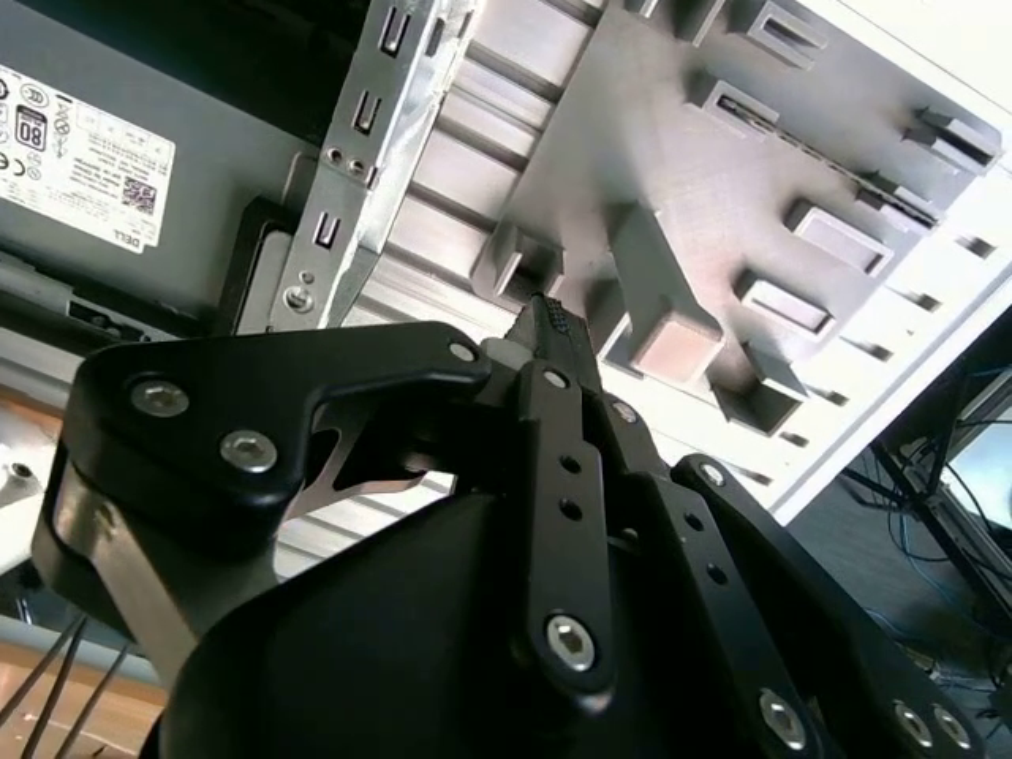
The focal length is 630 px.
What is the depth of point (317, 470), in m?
0.10
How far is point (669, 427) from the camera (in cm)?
43.5
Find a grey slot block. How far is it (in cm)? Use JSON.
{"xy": [810, 222], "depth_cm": 33.7}
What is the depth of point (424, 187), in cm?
35.4
